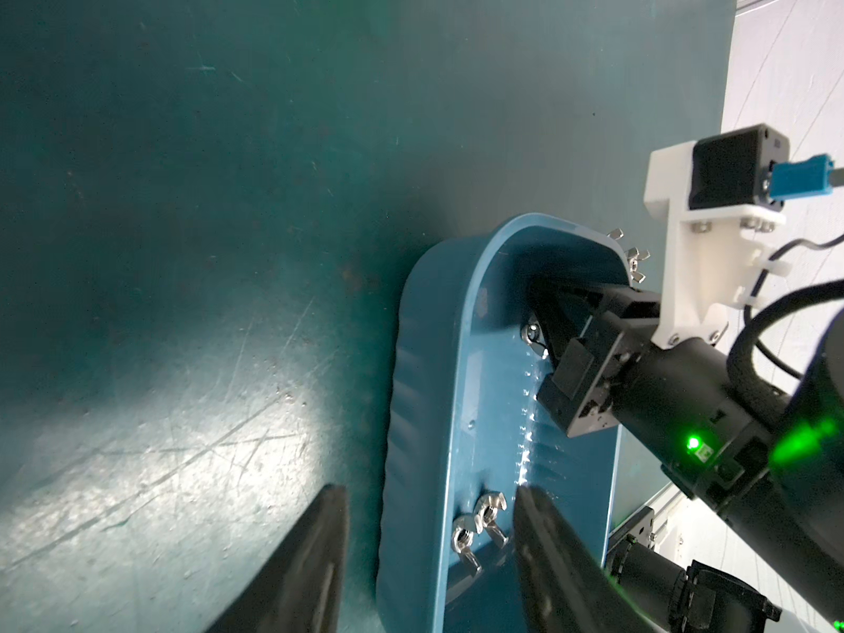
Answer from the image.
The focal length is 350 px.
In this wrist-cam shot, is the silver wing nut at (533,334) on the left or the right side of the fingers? right
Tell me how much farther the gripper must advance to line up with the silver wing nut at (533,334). approx. 163 millimeters
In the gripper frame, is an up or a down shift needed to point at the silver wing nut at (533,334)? down
